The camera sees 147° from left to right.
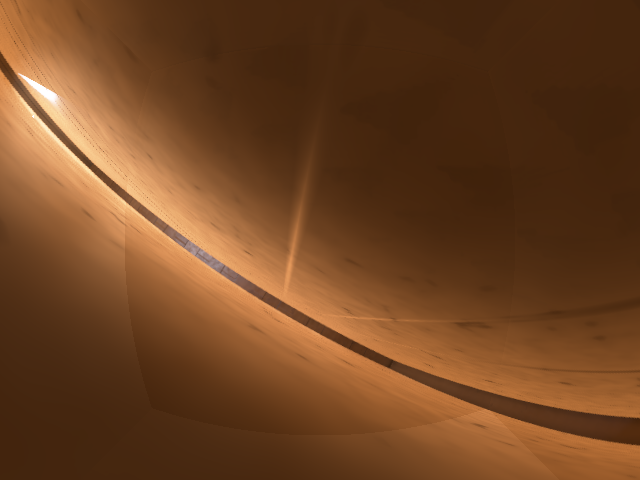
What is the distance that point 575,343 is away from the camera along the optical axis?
3.86 inches

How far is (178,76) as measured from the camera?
88 millimetres

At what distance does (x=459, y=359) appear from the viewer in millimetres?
356

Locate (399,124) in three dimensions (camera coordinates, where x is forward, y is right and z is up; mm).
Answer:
(65, 23, 34)

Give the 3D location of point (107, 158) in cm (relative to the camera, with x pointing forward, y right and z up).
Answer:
(55.9, -67.8, 26.0)

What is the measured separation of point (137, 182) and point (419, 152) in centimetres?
76.0

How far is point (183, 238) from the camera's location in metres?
1.849

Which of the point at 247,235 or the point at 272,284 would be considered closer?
the point at 247,235

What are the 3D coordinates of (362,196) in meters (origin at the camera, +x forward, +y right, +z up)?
(0.108, 0.019, 0.019)

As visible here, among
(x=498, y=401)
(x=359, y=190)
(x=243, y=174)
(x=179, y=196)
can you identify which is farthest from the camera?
(x=498, y=401)

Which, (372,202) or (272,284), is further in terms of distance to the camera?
(272,284)

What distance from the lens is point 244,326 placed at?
14.0 centimetres

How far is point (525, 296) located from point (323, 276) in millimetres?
223

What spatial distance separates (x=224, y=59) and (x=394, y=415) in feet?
0.543

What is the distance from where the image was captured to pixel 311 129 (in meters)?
0.086

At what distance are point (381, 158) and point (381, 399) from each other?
13.3 cm

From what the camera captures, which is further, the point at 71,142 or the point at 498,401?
the point at 71,142

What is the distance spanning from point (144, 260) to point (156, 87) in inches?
3.99

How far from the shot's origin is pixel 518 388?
37.3 centimetres

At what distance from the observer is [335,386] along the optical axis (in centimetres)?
10.6

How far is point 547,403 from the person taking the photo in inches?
16.58

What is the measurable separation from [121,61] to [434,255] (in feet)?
0.718

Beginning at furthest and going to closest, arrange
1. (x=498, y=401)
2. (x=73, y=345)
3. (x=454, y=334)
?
(x=498, y=401), (x=454, y=334), (x=73, y=345)
